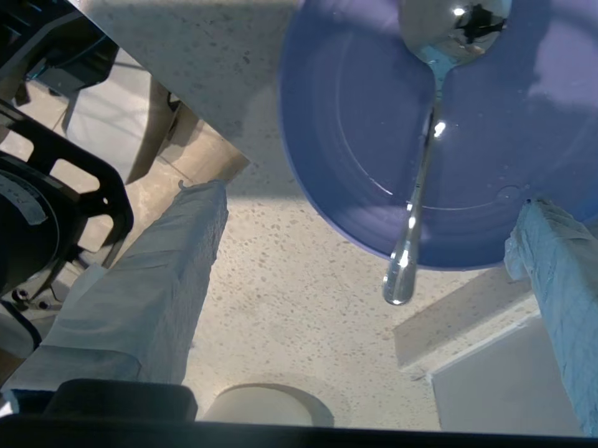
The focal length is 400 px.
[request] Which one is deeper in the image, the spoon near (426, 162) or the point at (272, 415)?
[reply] The point at (272, 415) is further.
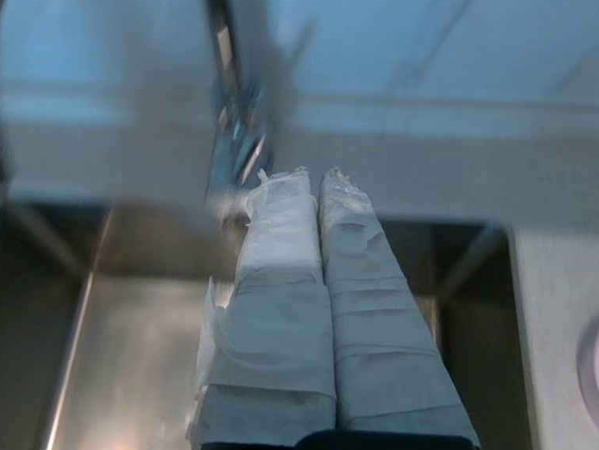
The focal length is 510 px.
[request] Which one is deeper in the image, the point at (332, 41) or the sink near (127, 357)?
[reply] The sink near (127, 357) is further.
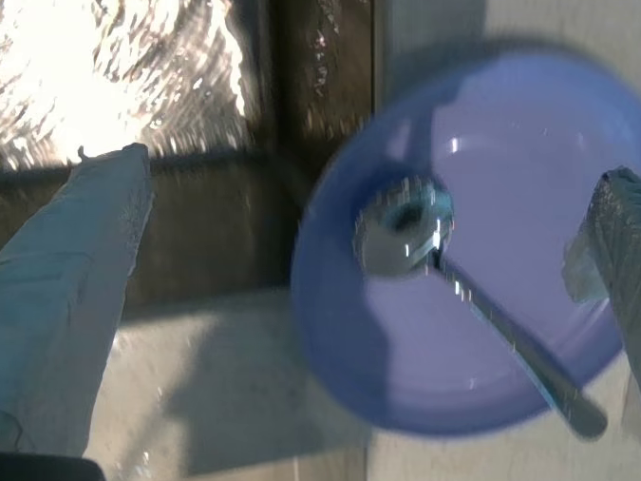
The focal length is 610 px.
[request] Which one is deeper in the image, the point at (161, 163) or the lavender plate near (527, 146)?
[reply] The point at (161, 163) is further.
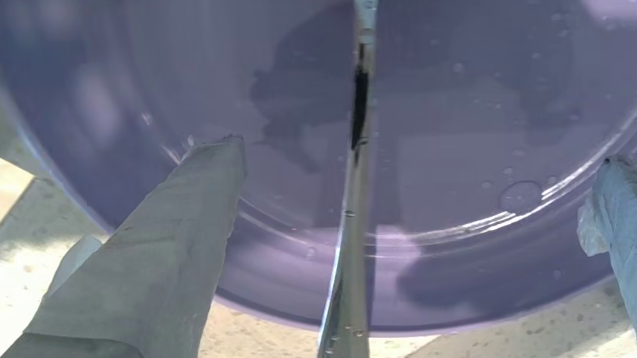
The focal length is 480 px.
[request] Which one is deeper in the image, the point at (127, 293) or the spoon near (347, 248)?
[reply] The spoon near (347, 248) is further.
